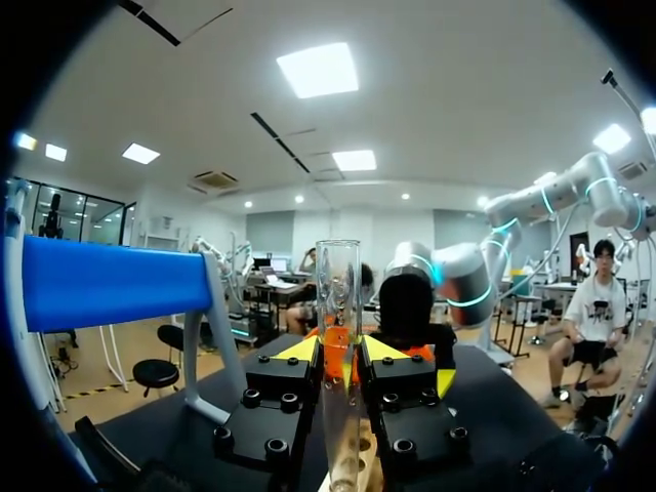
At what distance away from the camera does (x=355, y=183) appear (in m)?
3.901

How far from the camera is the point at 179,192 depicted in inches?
148.92

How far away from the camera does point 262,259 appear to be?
18.656ft

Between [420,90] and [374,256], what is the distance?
415.9 centimetres

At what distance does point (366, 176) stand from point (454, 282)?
373.7 centimetres

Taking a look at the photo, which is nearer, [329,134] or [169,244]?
[329,134]

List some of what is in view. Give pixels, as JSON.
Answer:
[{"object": "glass tube", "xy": [338, 288]}]

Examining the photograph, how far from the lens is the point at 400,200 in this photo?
4.738m

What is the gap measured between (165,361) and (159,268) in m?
1.327

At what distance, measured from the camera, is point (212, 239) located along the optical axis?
494.7 cm

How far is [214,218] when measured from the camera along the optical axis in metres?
4.983

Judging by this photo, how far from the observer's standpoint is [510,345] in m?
1.715

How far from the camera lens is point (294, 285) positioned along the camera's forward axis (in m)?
2.706

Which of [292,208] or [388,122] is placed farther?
[292,208]

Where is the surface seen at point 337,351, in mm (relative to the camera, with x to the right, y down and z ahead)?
(-1, 42, 90)

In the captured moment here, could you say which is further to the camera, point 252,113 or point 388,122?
point 388,122

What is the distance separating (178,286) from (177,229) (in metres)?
5.005

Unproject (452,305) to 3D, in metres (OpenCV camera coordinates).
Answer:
(0.230, 0.100, 0.391)
